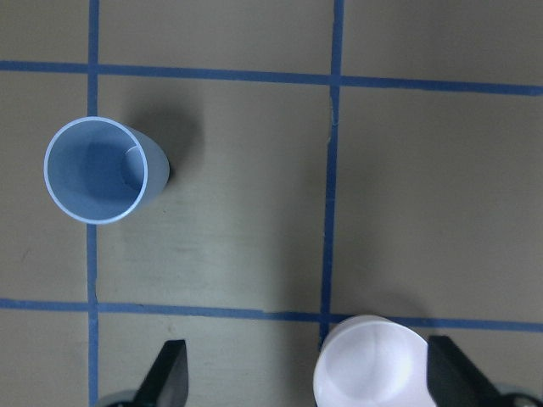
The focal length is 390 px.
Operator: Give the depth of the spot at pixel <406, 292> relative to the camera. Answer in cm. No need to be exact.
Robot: Maybe 41 centimetres.
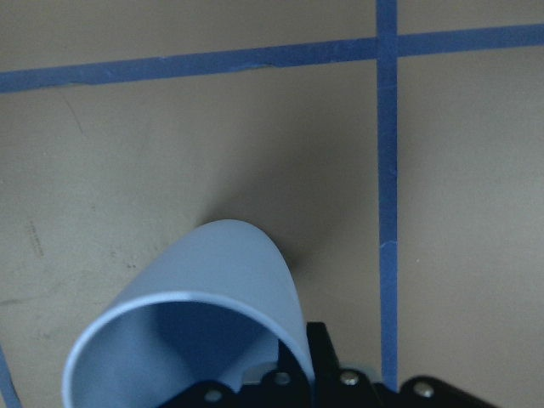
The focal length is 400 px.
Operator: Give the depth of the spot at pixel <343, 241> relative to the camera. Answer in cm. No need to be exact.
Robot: Maybe 22 centimetres.
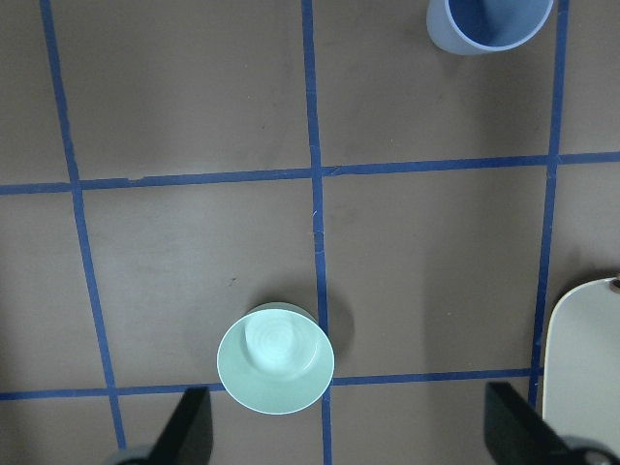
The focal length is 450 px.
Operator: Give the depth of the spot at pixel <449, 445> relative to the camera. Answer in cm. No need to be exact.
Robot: Maybe 54 centimetres.
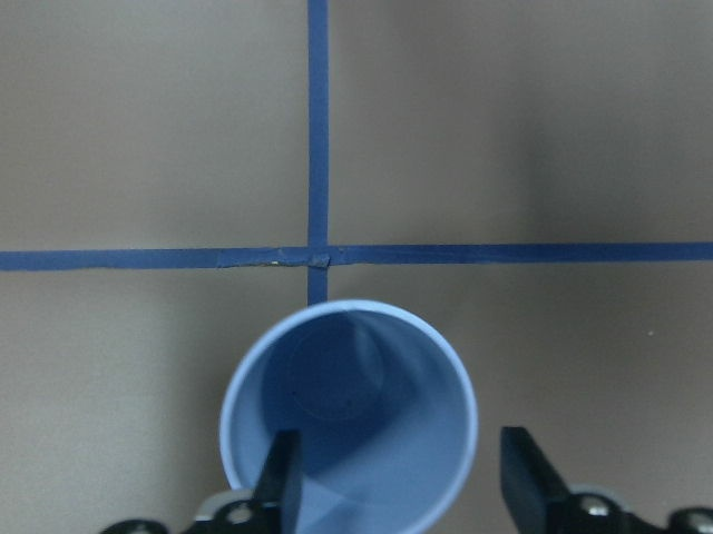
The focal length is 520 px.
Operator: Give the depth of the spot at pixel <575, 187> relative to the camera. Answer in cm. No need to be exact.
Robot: Maybe 32 centimetres.
